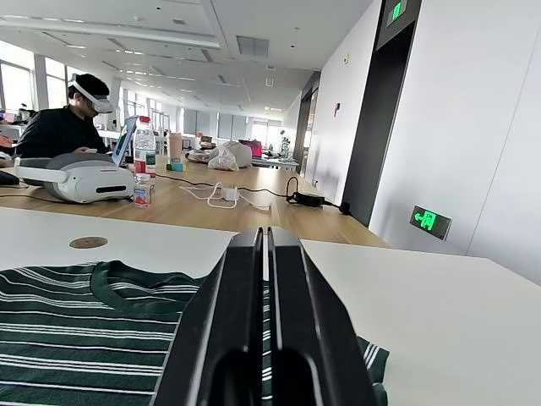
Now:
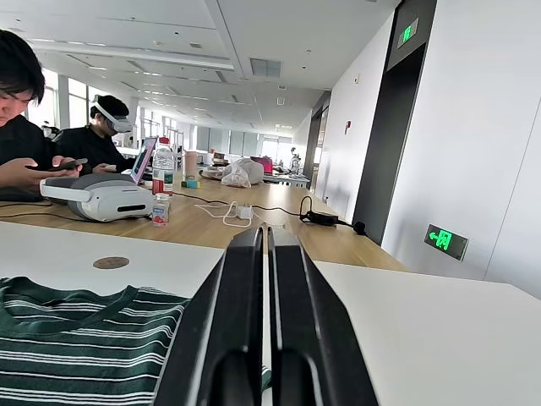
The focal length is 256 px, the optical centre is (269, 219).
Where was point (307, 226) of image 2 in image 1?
[293, 207]
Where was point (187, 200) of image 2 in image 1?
[172, 182]
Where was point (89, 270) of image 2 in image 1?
[65, 249]
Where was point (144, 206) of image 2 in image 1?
[124, 187]
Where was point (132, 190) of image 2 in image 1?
[111, 170]
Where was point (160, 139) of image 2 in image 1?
[140, 118]
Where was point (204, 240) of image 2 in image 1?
[187, 221]
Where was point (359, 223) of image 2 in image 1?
[344, 203]
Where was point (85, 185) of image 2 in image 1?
[61, 165]
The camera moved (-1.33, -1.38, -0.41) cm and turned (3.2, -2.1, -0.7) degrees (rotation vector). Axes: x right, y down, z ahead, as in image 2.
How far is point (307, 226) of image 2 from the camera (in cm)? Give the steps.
Match in image 1: (293, 207)
Lens distortion: small
Corrected for the turn = (293, 207) rotated by (-3.2, 2.1, 0.7) degrees = (303, 222)
Disparity in x = 303 - 307 = -4 px, too small to triangulate
Depth: about 81.1 cm
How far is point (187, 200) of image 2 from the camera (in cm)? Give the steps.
Match in image 1: (172, 182)
Lens distortion: small
Corrected for the turn = (172, 182) rotated by (-3.2, 2.1, 0.7) degrees = (184, 196)
Disparity in y = 196 - 200 = -4 px, too small to triangulate
Depth: about 97.1 cm
